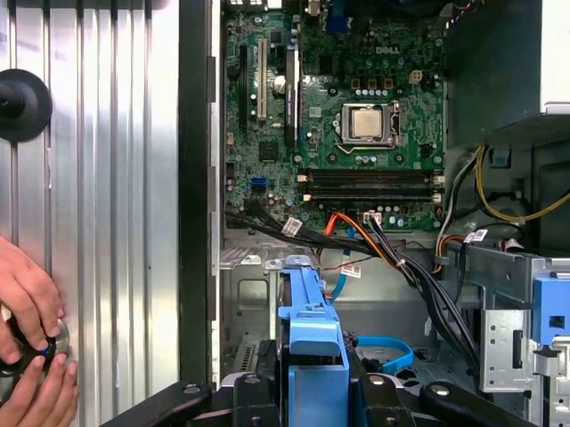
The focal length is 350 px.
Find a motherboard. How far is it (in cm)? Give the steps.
Location: (335, 104)
Edge pixels: (227, 118), (443, 121)
Size in the image = √((443 - 227)² + (121 - 118)²) = 216 px
Real size ≈ 24.2 cm
Depth = focal length × real size / size in the image = 350 × 24.2 / 216 = 39.2 cm
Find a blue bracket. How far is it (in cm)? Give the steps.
Location: (317, 386)
Edge pixels: (289, 350), (343, 345)
Size in the image = √((343 - 289)² + (350 - 345)²) = 54 px
Real size ≈ 1.9 cm
Depth = focal length × real size / size in the image = 350 × 1.9 / 54 = 12.3 cm
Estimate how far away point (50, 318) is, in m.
0.39
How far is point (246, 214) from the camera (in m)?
0.39
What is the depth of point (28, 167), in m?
0.41
